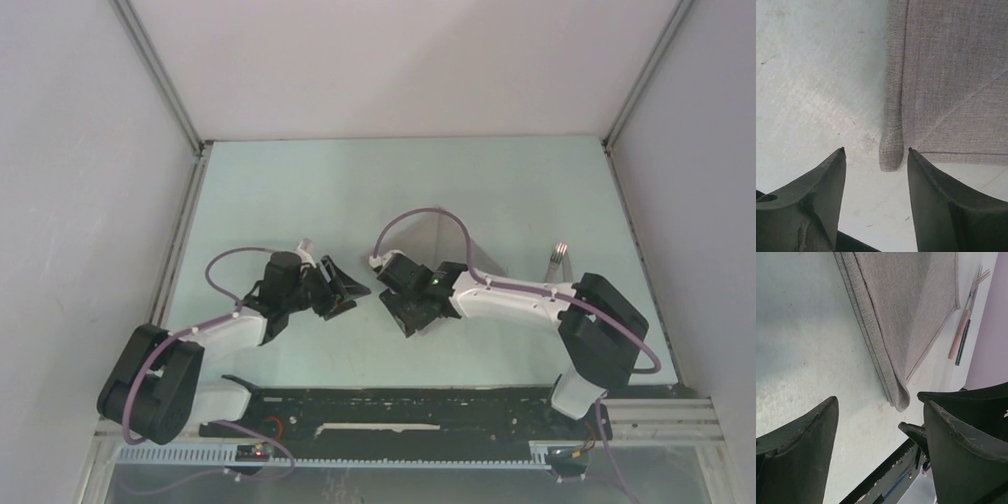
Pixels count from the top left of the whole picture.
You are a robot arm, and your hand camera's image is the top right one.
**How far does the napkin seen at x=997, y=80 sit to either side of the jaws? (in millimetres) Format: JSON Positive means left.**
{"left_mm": -91}

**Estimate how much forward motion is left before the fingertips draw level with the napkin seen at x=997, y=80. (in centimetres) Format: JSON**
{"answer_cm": 5.4}

